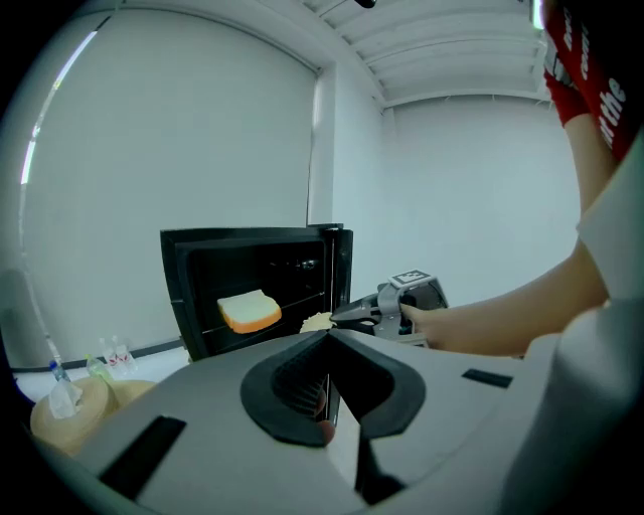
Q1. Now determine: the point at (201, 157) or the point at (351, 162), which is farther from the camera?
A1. The point at (351, 162).

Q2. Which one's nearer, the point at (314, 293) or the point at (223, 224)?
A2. The point at (314, 293).

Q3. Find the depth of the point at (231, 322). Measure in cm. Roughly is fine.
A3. 23 cm.

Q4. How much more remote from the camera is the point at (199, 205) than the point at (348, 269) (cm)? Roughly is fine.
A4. 20 cm.

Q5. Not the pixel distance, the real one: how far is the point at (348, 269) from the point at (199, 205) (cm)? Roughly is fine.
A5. 77 cm.

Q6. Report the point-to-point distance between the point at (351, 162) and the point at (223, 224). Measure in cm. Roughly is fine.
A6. 106 cm.

